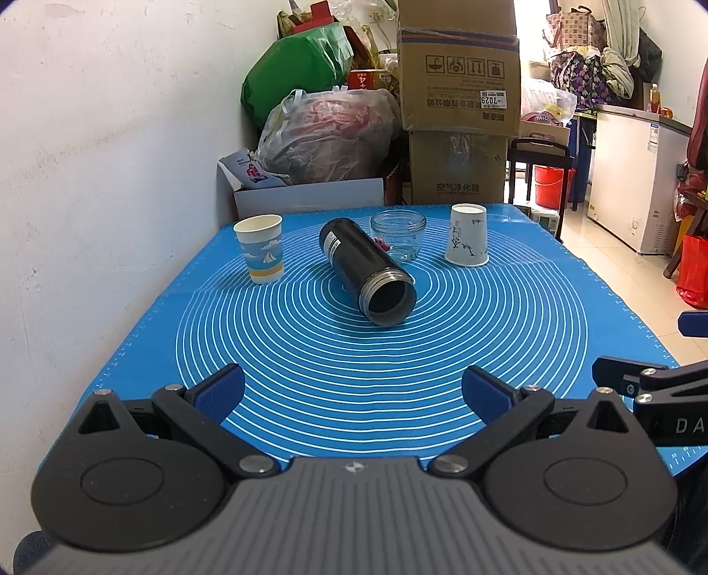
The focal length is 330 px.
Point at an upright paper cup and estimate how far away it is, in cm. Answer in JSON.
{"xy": [260, 247], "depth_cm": 43.6}
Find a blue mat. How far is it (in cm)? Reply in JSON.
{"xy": [509, 319], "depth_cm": 35.0}
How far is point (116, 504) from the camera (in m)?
0.038
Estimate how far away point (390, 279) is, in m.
0.335
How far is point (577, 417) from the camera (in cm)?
6.9
